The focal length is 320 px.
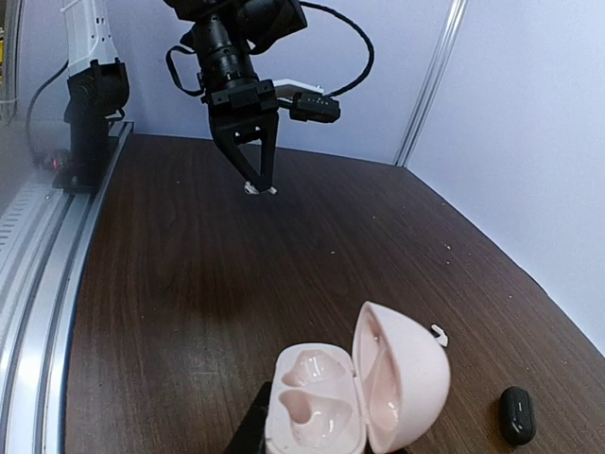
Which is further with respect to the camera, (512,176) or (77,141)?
(512,176)

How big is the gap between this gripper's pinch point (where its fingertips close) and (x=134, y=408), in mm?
161

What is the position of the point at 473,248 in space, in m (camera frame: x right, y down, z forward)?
(0.311, 0.043, 0.546)

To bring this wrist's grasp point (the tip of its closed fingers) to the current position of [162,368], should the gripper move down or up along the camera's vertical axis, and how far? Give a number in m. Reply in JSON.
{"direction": "down", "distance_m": 0.053}

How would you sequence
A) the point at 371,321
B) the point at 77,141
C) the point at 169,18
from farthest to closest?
1. the point at 169,18
2. the point at 77,141
3. the point at 371,321

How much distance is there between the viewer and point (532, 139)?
0.546m

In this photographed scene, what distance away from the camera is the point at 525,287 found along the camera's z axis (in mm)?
480

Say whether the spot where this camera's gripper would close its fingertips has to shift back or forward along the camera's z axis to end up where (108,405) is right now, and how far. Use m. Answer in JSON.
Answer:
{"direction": "forward", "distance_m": 0.074}

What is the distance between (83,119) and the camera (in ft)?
1.138

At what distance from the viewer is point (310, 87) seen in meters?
0.330

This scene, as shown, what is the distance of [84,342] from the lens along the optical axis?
0.645ft

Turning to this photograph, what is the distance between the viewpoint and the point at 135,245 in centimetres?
30.8

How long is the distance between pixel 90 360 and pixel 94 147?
32.4 cm

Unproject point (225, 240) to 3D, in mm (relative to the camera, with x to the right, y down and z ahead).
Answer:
(-94, 18, 364)

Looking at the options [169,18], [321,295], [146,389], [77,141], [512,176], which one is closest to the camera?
[146,389]

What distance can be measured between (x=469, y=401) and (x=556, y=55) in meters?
0.683

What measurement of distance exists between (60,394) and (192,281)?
6.46 inches

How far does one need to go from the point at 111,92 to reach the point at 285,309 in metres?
0.357

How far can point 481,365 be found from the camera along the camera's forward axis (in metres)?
0.296

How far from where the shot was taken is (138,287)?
264 millimetres

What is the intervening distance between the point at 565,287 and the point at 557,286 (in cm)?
2.0

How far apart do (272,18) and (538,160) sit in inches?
22.82

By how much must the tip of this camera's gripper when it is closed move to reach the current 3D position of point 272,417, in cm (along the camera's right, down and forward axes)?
(-1.0, -0.9, -2.6)

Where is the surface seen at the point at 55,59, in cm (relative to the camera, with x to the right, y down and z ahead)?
(-50.3, -33.2, 44.3)

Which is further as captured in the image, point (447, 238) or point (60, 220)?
point (447, 238)

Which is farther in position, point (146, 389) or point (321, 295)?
point (321, 295)

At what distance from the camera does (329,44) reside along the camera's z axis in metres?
0.650
